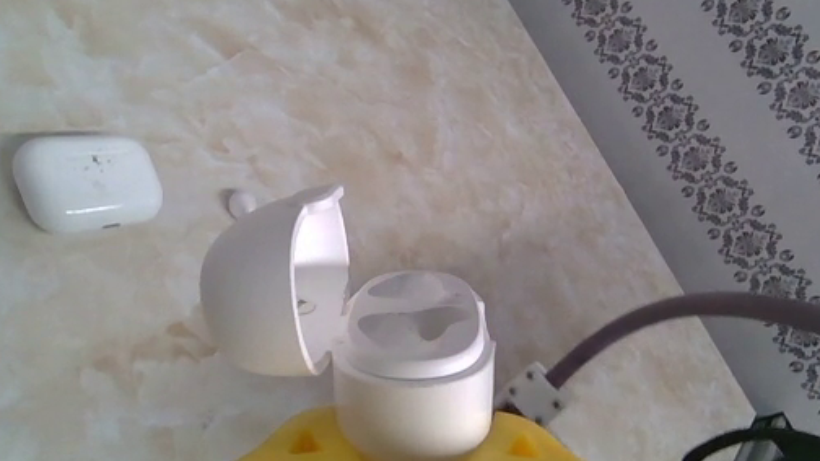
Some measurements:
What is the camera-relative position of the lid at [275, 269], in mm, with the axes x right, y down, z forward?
[-16, 5, 77]
